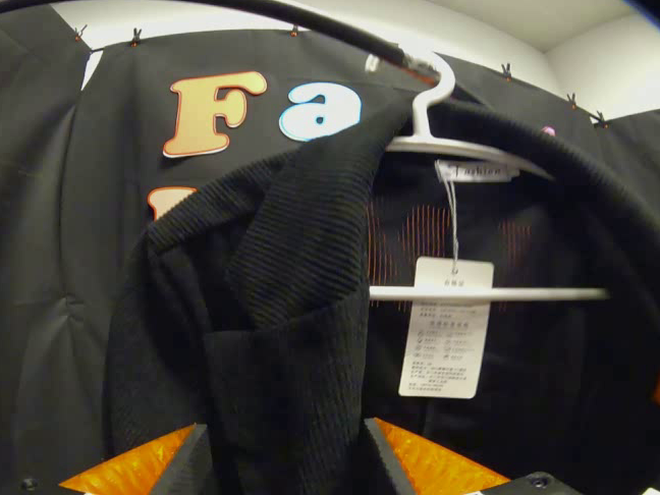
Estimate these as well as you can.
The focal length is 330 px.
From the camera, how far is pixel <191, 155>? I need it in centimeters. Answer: 71 cm.
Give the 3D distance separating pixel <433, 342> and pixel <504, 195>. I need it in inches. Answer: 4 in.
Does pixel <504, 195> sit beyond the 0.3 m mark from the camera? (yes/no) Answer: No.
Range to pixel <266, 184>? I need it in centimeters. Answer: 18 cm.
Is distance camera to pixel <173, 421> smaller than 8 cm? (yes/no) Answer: No.
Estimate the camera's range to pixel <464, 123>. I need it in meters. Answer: 0.17 m.
